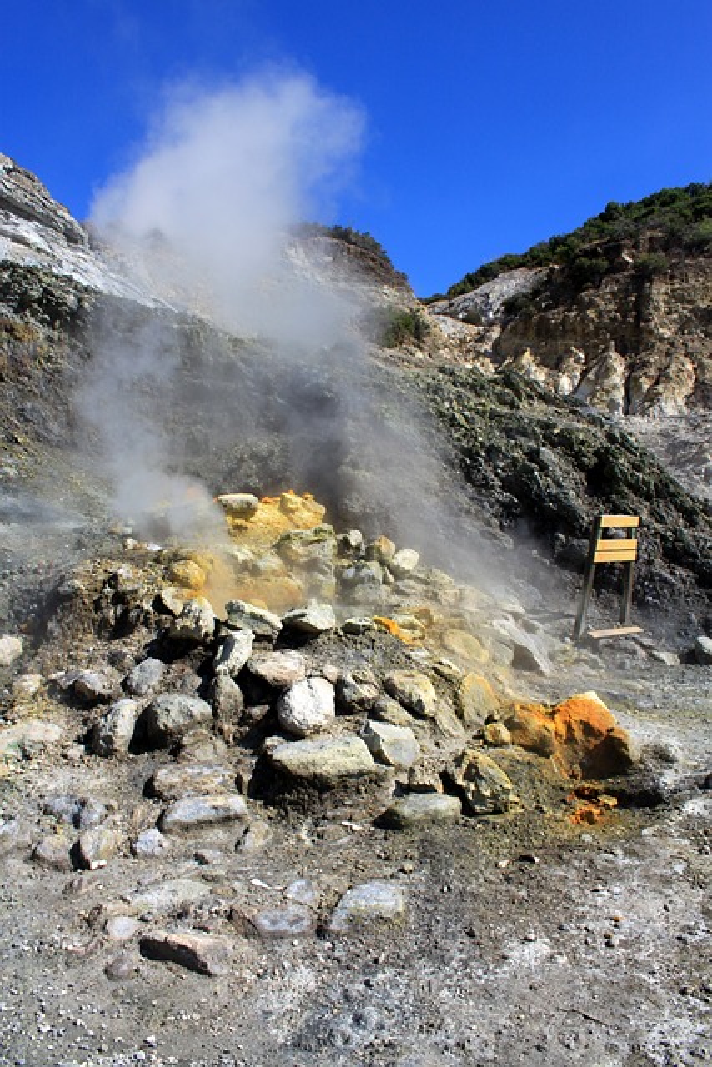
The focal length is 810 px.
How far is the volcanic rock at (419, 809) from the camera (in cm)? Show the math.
Edge pixels: (376, 818), (461, 810)
Physical size ~ 38.0 cm
Apparent size = sqrt((461 - 376)**2 + (818 - 810)**2) = 85 px
Depth = focal length * physical size / apparent size = 810 * 38.0 / 85 = 362.1 cm
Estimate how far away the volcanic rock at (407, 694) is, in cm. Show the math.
Edge pixels: (386, 674), (434, 715)
Physical size ~ 34.0 cm
Apparent size = sqrt((434 - 386)**2 + (715 - 674)**2) = 63 px
Depth = focal length * physical size / apparent size = 810 * 34.0 / 63 = 437.1 cm
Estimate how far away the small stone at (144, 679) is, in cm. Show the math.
Edge pixels: (154, 658), (135, 696)
Physical size ~ 22.9 cm
Apparent size = sqrt((154 - 135)**2 + (696 - 658)**2) = 42 px
Depth = focal length * physical size / apparent size = 810 * 22.9 / 42 = 441.6 cm
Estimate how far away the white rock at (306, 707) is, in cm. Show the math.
Edge pixels: (306, 678), (306, 737)
Physical size ~ 28.9 cm
Apparent size = 737 - 678 = 59 px
Depth = focal length * physical size / apparent size = 810 * 28.9 / 59 = 396.8 cm
